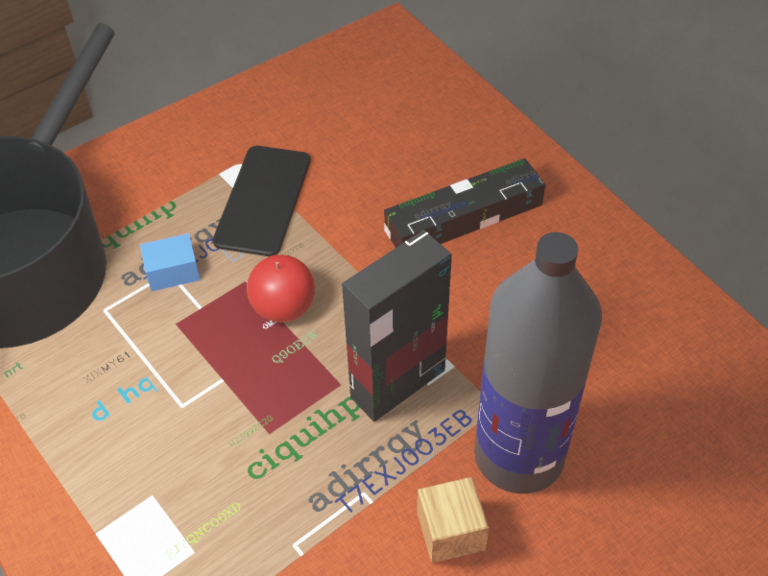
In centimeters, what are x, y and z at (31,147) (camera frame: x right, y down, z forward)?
(-37.9, -15.1, 112.3)

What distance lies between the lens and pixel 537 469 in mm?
947

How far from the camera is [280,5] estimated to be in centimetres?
263.0

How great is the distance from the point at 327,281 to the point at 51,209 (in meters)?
0.338

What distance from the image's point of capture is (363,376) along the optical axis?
985 mm

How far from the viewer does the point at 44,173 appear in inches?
45.40

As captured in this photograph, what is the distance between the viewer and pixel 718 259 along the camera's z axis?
2.115 metres

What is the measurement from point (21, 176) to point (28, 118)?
3.911 ft

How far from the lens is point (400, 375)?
1005mm

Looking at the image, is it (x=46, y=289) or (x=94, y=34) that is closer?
(x=46, y=289)

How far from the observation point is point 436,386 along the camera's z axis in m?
1.057

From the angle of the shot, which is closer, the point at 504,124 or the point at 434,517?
the point at 434,517

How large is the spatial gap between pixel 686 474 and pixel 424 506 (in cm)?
26.2

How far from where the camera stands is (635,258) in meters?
1.154

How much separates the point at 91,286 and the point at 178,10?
65.94 inches

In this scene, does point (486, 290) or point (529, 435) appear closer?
point (529, 435)

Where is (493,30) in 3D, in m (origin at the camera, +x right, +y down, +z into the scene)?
(0.269, -0.631, 2.559)
